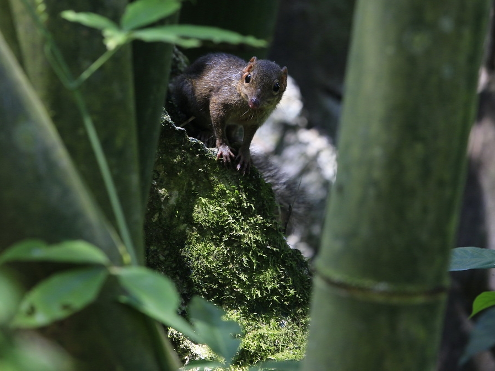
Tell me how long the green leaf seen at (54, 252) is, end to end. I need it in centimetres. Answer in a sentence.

I'd say 7.9 cm.

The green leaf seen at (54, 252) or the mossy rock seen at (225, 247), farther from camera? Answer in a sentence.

The mossy rock lies farther out.

